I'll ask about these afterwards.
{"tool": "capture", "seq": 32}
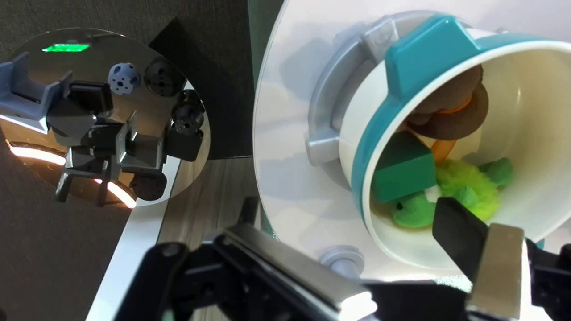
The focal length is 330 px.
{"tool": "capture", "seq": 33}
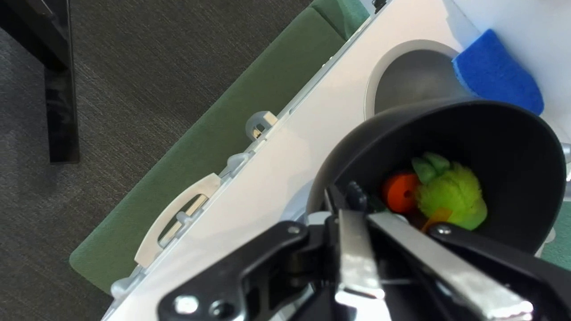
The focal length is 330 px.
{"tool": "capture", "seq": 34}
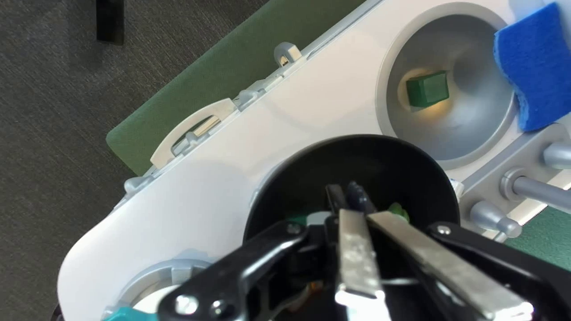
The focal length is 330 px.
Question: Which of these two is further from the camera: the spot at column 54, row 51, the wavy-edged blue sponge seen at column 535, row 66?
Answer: the spot at column 54, row 51

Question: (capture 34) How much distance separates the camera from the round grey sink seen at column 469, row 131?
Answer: 0.367 m

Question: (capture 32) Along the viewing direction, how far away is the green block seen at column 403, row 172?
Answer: 0.181 m

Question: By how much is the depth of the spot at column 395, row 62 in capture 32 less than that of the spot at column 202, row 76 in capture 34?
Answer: 0.555 m

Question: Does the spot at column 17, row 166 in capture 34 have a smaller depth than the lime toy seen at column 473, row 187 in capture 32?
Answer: no

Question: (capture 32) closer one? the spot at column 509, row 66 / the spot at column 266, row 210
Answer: the spot at column 509, row 66

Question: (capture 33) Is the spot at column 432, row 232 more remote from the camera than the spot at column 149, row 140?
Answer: no

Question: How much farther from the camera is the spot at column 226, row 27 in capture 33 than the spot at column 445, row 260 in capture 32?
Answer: 0.957 m

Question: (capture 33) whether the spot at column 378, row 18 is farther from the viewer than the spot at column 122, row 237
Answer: no

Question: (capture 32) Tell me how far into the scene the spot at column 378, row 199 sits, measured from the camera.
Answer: 0.189 m

